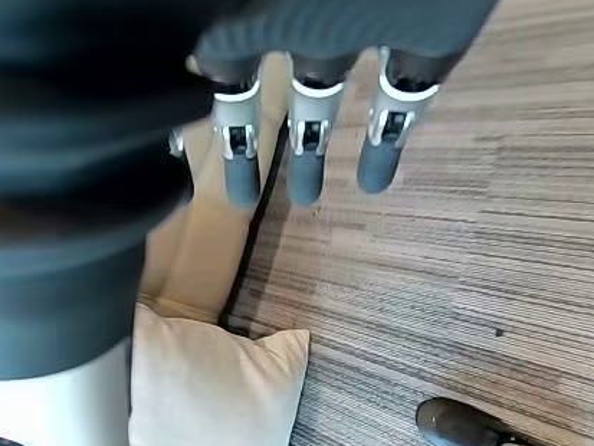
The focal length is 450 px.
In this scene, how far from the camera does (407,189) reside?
74.7 centimetres

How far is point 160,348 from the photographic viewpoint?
553 mm

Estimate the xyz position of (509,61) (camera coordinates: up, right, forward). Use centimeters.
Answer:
(21.9, 28.9, 73.4)

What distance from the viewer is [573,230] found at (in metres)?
0.625

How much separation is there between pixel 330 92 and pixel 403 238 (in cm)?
60.1

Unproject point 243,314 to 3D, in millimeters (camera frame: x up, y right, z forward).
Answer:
(-168, -96, 820)

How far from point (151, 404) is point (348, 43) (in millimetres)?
537

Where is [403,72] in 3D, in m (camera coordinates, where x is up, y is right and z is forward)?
(0.039, 0.027, 0.134)

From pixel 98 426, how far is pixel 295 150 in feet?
0.402

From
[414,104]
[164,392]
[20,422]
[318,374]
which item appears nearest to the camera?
[20,422]

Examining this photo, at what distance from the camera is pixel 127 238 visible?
60mm

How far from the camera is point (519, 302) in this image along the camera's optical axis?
623 mm

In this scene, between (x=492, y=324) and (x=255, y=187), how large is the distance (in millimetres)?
551

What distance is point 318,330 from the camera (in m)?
0.737

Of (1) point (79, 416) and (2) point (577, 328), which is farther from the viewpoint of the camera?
(2) point (577, 328)

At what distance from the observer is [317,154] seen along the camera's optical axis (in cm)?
17.4

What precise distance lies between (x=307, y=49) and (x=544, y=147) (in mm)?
668

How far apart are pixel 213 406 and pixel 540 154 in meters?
0.543

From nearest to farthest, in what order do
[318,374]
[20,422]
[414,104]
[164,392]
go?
[20,422]
[414,104]
[164,392]
[318,374]

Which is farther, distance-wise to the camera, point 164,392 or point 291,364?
point 291,364

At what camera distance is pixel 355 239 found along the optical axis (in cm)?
76.0

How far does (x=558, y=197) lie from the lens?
0.645m

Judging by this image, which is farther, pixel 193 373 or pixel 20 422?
pixel 193 373
